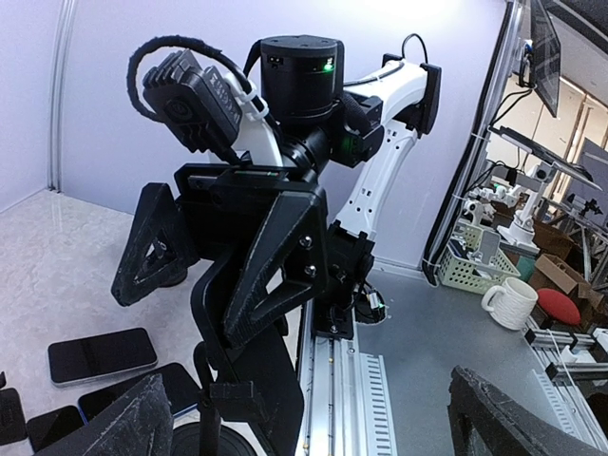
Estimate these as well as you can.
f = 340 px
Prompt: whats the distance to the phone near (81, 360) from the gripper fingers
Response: 0.39m.

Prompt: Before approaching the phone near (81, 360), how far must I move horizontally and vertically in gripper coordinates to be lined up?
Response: Left 0.28m, then down 0.21m.

